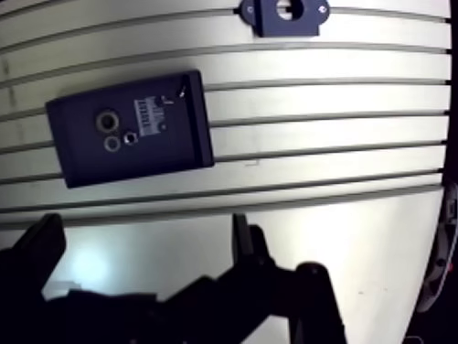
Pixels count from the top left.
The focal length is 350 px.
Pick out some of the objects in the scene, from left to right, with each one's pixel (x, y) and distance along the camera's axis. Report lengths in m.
- metal nut: [107, 122], 0.456 m
- metal nut: [111, 145], 0.468 m
- metal nut: [130, 138], 0.462 m
- dark blue box: [158, 125], 0.461 m

